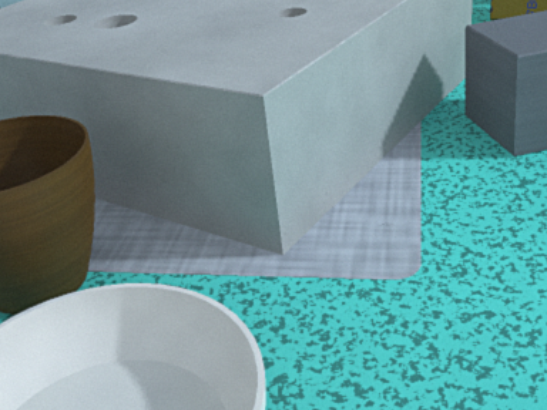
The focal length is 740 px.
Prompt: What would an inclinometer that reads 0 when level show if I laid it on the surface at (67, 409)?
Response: approx. 0°

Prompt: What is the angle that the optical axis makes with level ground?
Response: approx. 31°

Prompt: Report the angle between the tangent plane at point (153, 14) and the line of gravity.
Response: approx. 90°

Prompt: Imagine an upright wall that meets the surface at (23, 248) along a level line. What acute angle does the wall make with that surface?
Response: approx. 11°

